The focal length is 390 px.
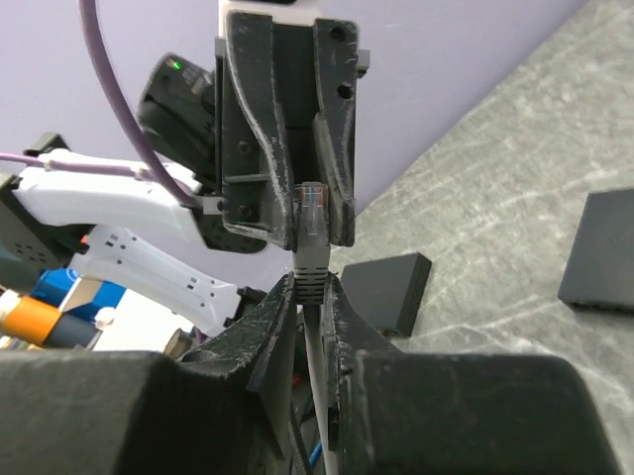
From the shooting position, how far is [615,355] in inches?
10.65

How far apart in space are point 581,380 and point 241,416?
44 mm

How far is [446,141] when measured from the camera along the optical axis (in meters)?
0.613

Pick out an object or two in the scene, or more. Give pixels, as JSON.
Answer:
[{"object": "clear plug", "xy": [312, 210]}]

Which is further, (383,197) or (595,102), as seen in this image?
(383,197)

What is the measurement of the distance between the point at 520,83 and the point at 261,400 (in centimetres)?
59.4

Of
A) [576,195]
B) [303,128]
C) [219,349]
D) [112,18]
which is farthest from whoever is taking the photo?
[112,18]

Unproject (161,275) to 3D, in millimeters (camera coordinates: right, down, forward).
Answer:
(-197, 49, 471)

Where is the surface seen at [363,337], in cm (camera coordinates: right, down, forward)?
(0.8, 2.2, 8.5)

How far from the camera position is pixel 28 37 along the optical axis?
57.3 cm

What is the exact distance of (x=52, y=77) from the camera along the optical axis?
607 mm

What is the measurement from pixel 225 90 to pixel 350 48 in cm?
6.2

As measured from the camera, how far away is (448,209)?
20.24 inches

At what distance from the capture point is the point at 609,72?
416 mm

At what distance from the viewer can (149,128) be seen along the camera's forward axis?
25.6 centimetres

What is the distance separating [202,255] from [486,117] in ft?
2.004

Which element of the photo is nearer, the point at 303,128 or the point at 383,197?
the point at 303,128

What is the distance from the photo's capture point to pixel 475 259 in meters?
0.426
